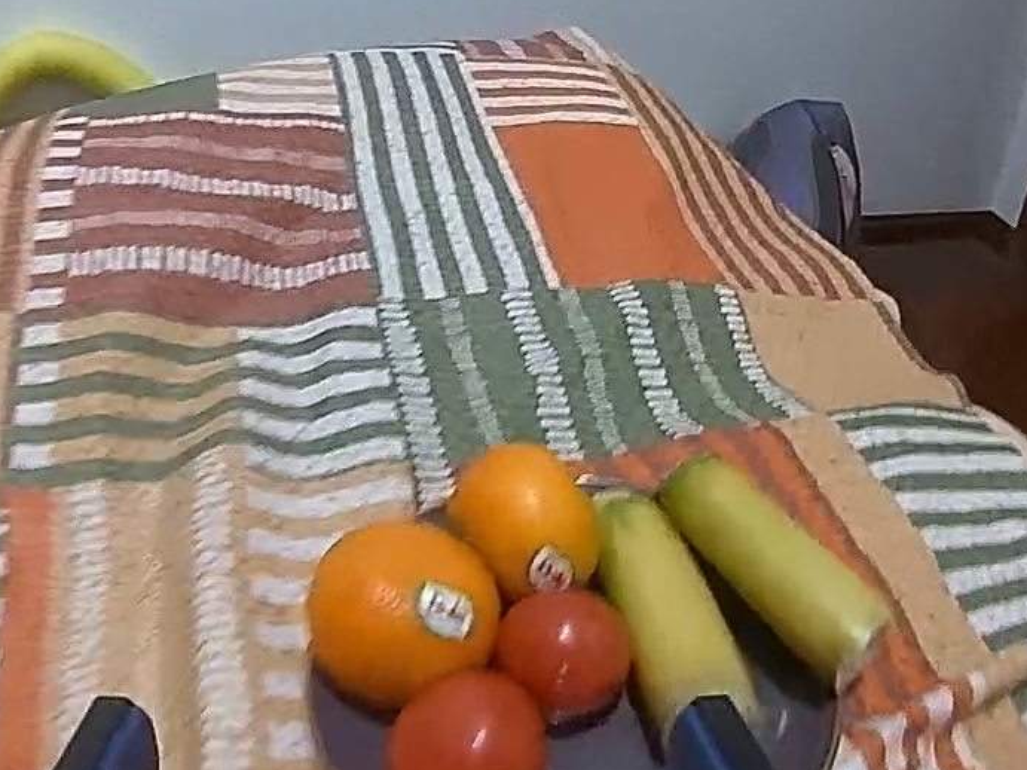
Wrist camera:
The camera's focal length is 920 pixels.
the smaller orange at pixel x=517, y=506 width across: 5.9cm.
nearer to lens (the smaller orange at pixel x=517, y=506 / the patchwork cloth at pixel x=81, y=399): The smaller orange.
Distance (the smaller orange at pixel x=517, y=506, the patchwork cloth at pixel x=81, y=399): 22.6cm.
